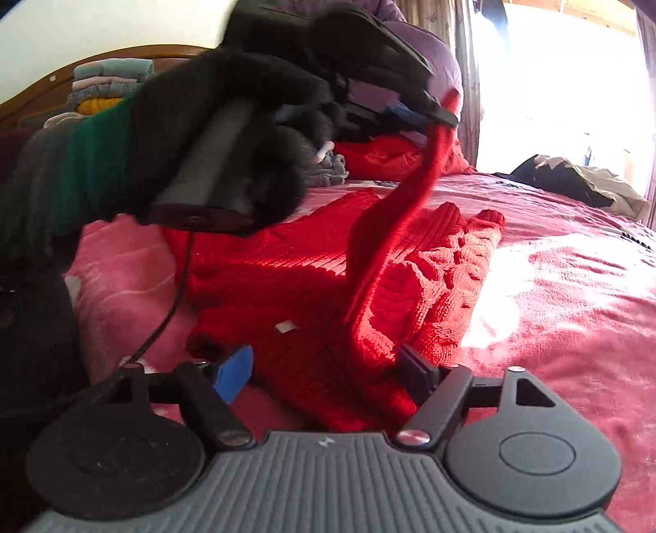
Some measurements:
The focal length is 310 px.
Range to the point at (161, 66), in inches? Looks like 39.0in.
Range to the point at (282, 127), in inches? Looks like 4.8in.
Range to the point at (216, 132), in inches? Looks like 4.4in.
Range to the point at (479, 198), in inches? Looks like 21.5in.
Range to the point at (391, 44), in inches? Looks like 5.2in.
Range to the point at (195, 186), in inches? Looks like 4.2in.
